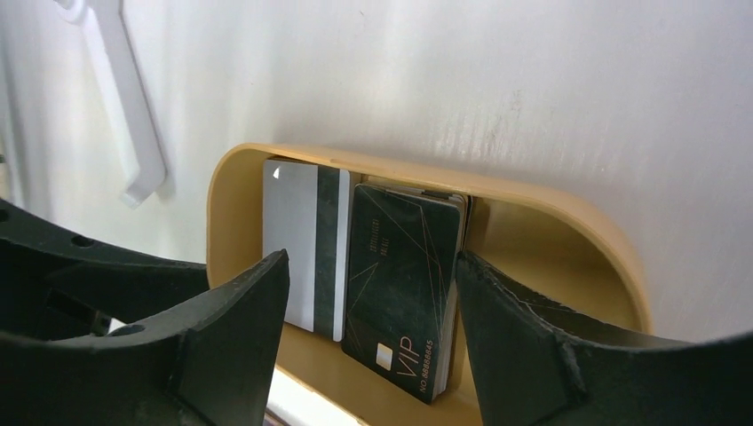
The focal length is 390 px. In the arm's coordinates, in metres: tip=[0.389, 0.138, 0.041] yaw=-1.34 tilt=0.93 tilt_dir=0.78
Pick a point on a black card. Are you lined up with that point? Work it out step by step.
Black card: at (400, 284)
Where the gripper would land if it went straight down: (396, 248)
Offset right in the picture ≈ 0.001 m
Offset up in the picture ≈ -0.016 m
Picture right, in the arm's axes = (cos(yaw), sin(yaw)) = (cos(-1.34), sin(-1.34)) = (0.229, -0.973)
Picture up, in the arm's axes = (-sin(yaw), cos(yaw)) = (0.973, 0.229)
Move = offset right × picture right + offset up × picture up = 0.001 × (0.229, -0.973) + (-0.016) × (0.973, 0.229) = (-0.015, -0.005) m
Target = tip + move = (0.389, 0.138) + (-0.015, -0.005) = (0.374, 0.133) m
Length of the move = √((-0.015)² + (-0.005)²) = 0.016 m
Lined up (within 0.02 m)? 0.016 < 0.02, so yes
